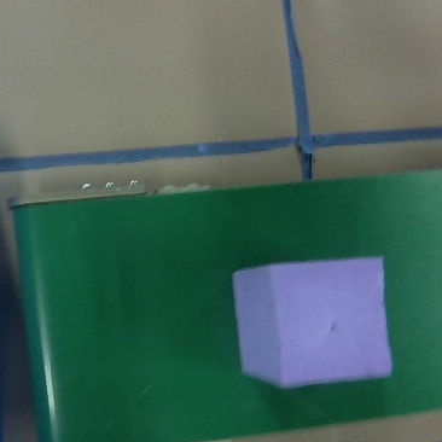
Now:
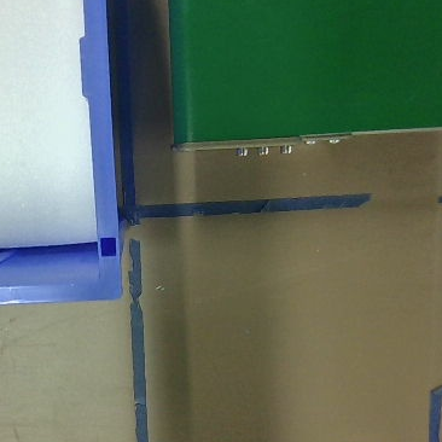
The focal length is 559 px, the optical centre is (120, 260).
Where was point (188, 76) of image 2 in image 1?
[50, 389]
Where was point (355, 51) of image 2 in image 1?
[226, 352]
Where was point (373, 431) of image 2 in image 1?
out of view
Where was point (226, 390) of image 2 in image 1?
out of view
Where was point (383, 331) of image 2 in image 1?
out of view
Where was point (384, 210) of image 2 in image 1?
out of view
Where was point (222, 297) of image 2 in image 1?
out of view
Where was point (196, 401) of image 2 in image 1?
out of view
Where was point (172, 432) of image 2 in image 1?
out of view
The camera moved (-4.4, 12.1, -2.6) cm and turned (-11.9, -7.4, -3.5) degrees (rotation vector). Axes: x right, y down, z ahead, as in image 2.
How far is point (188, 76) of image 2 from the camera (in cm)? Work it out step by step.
In image 1: (50, 389)
Lens distortion: small
Corrected for the turn = (50, 389) rotated by (11.9, 7.4, 3.5) degrees = (120, 268)
Disparity in y = 268 - 76 = 192 px
Pixels from centre = 268 - 260 = 8 px
Depth = (focal length · move down - pixels from centre · move ahead) / disparity = (559 · 12.1 - 8 · (-2.6)) / 192 = (6763.9 - (-20.8)) / 192 = 6784.7 / 192 = 35.3 cm
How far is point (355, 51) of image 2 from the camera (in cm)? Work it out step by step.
In image 1: (226, 352)
Lens distortion: small
Corrected for the turn = (226, 352) rotated by (11.9, 7.4, 3.5) degrees = (299, 245)
Disparity in y = 245 - 51 = 194 px
Pixels from centre = 245 - 260 = -15 px
Depth = (focal length · move down - pixels from centre · move ahead) / disparity = (559 · 12.1 - (-15) · (-2.6)) / 194 = (6763.9 - 39) / 194 = 6724.9 / 194 = 34.7 cm
